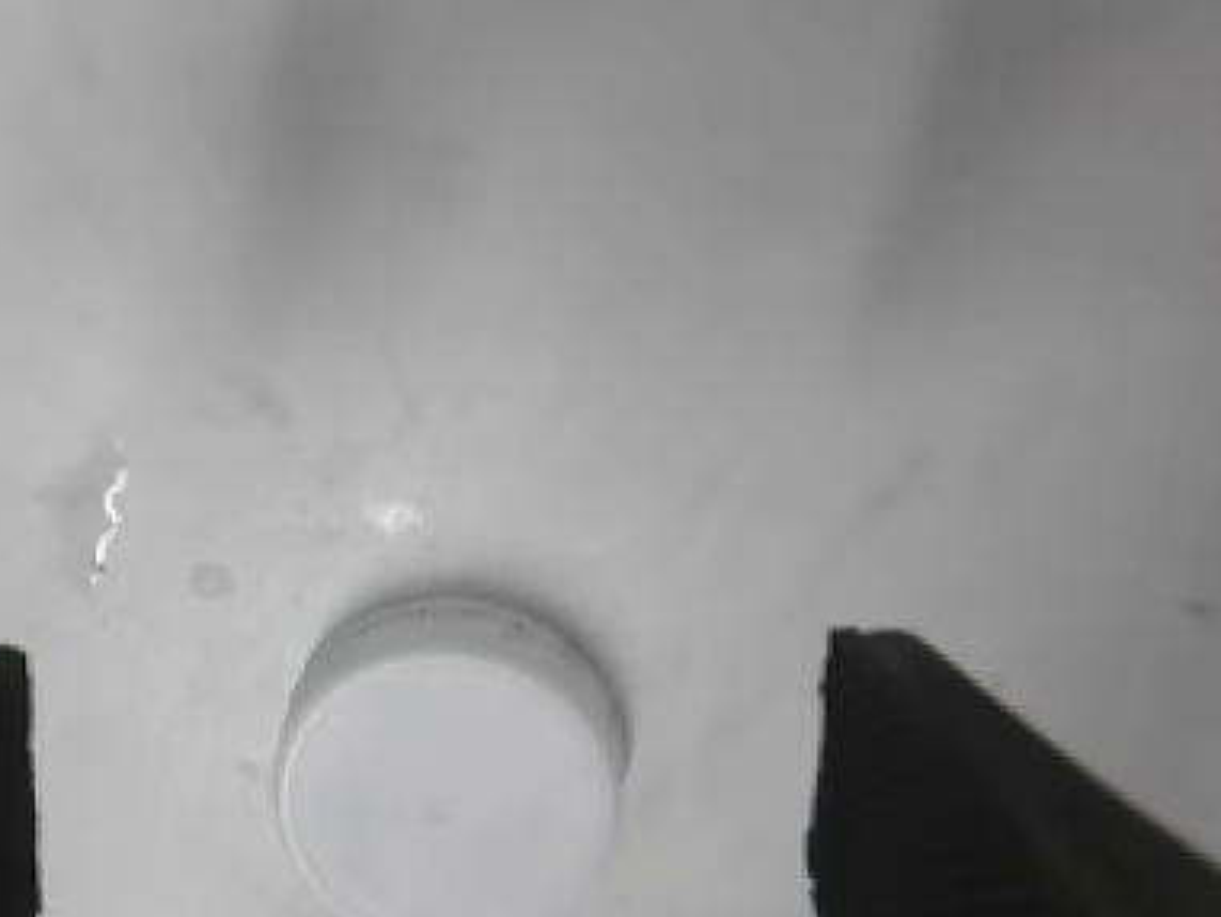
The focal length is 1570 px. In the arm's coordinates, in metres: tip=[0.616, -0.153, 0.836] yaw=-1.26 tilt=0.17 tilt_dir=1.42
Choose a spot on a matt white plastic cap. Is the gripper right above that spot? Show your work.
Matt white plastic cap: pixel (453, 748)
Where the gripper would land: (491, 499)
Gap right in the picture ≈ -0.004 m
Gap up in the picture ≈ -0.028 m
Picture right, in the arm's axes = (cos(yaw), sin(yaw)) = (cos(-1.26), sin(-1.26)) = (0.306, -0.952)
Picture up, in the arm's axes = (-sin(yaw), cos(yaw)) = (0.952, 0.306)
Move = gap right × picture right + gap up × picture up = -0.004 × (0.306, -0.952) + (-0.028) × (0.952, 0.306) = (-0.028, -0.005) m
New position = tip + move = (0.616, -0.153) + (-0.028, -0.005) = (0.588, -0.158) m
Distance to move = √((-0.028)² + (-0.005)²) = 0.028 m
Lined up (within 0.02 m)? 0.028 ≥ 0.02, so no
